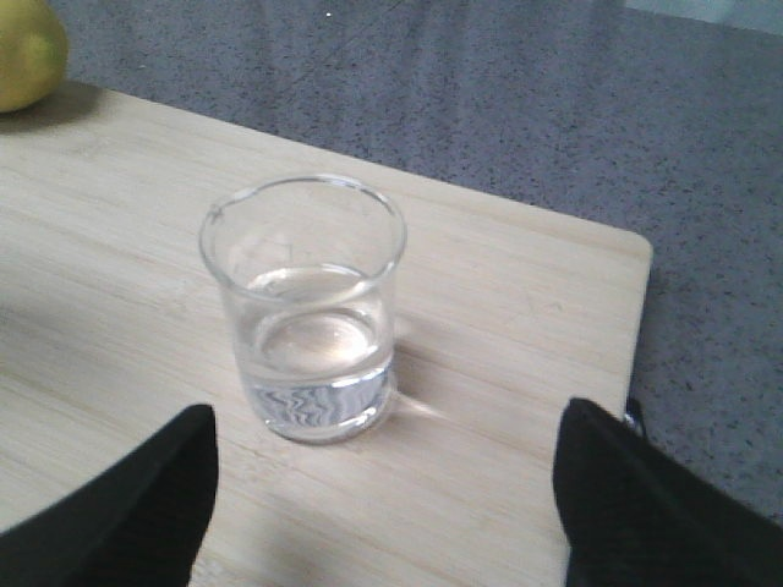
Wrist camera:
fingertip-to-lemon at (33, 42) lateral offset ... 16 cm to the left
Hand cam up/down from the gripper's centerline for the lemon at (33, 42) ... up
